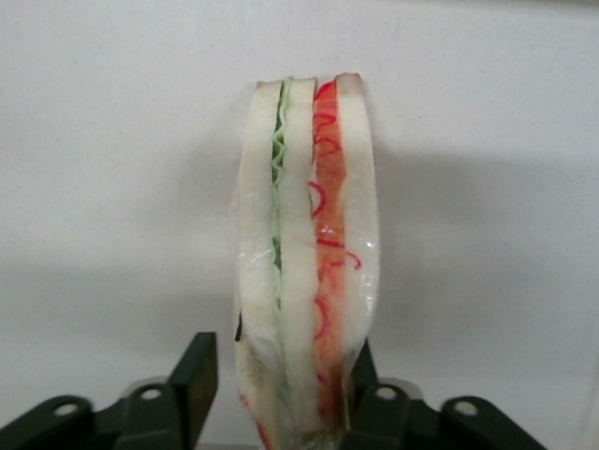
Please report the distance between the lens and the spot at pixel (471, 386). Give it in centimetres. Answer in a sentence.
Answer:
The estimated depth of the spot at pixel (471, 386) from the camera is 24.7 centimetres.
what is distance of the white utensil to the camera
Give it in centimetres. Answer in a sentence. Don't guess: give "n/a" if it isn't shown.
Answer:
n/a
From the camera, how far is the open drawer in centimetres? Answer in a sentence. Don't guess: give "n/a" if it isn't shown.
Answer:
n/a
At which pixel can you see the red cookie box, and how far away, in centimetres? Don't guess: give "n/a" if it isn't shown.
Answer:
n/a
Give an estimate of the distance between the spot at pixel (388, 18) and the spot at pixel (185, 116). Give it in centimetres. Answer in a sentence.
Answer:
Between the spot at pixel (388, 18) and the spot at pixel (185, 116), the distance is 10.0 centimetres.
